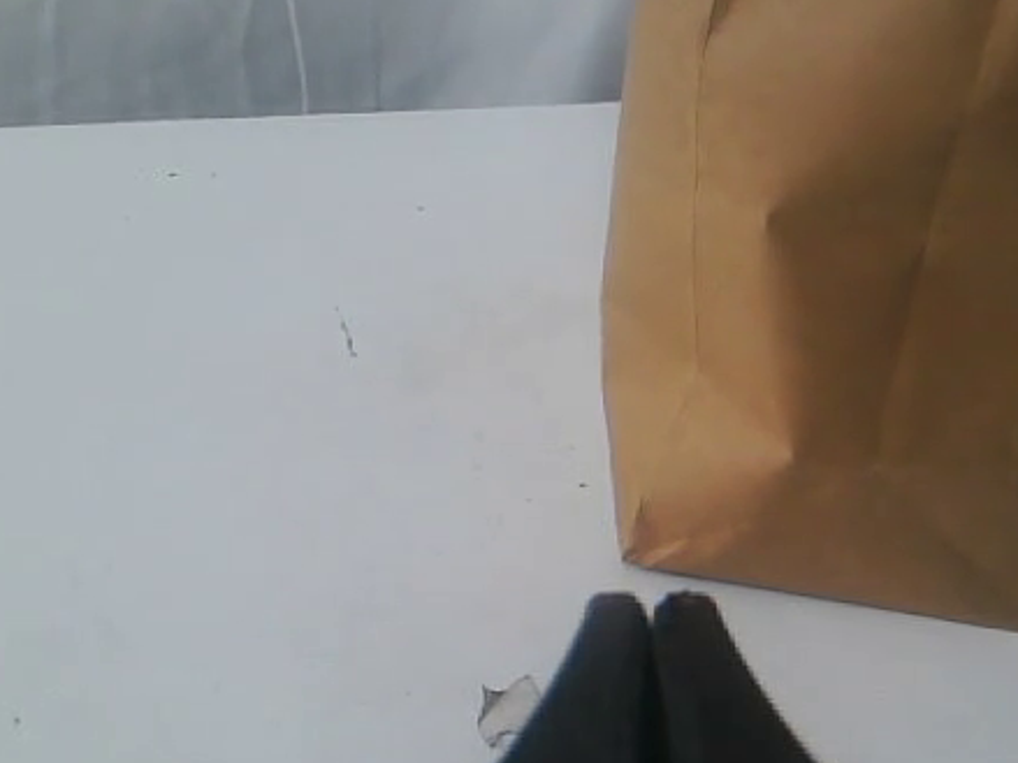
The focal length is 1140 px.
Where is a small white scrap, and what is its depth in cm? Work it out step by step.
Pixel: (509, 706)
Endpoints: (479, 734), (529, 677)
Apparent span = √((529 - 479)² + (734 - 677)²) = 76 px
Actual span ≈ 2.3 cm
Depth = focal length · actual span / apparent span = 1140 · 2.3 / 76 = 34.5 cm
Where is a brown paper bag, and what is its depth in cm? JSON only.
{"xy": [912, 240], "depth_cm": 29.3}
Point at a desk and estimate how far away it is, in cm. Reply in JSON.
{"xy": [172, 381], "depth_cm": 45.6}
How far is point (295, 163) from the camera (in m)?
0.64
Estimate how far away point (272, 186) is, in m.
0.61
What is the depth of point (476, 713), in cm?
32.7
